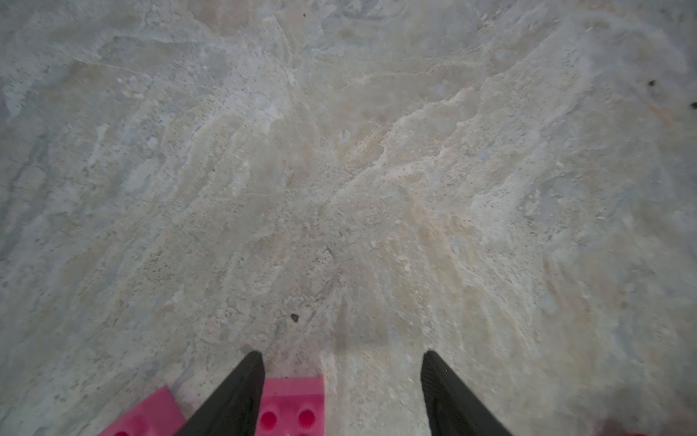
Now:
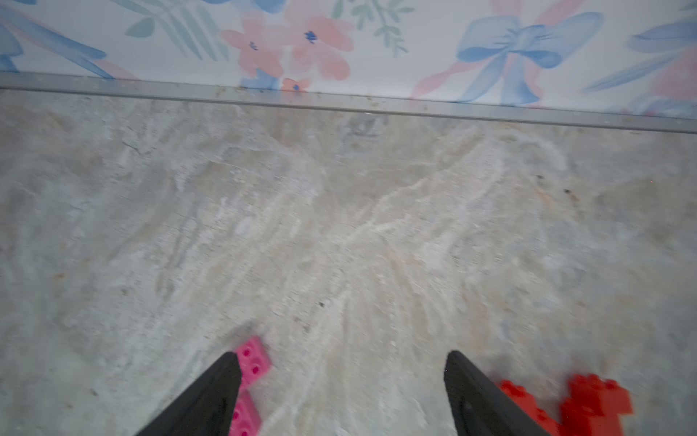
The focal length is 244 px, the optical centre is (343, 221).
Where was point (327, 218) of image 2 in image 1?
[301, 158]
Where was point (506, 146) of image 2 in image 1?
[595, 36]
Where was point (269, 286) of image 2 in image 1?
[191, 287]
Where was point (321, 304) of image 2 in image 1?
[294, 317]
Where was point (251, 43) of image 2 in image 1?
out of view
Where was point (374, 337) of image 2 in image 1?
[397, 372]
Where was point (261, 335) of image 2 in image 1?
[175, 385]
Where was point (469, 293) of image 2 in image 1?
[557, 279]
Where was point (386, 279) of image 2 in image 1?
[412, 263]
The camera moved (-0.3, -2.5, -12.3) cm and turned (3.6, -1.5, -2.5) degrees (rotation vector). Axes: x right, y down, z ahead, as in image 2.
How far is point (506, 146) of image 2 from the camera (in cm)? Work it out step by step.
Same point in image 1: (595, 36)
Lens distortion: small, but non-square pixels can throw off triangulation
Estimated depth ≈ 32.3 cm
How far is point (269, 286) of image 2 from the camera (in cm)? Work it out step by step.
Same point in image 1: (191, 287)
Lens distortion: small
With the camera's turn undone = (191, 287) rotated by (-3.6, 1.5, 2.5) degrees = (194, 296)
Parallax in x = 194 − 269 = -75 px
Pixels from centre = 194 − 343 = -149 px
Depth = (focal length × move right − pixels from centre × move ahead) / parallax = (244 × (-0.3) − (-149) × (-12.3)) / (-75) = (-73.2 − 1832.7) / (-75) = -1905.9 / (-75) = 25.4 cm
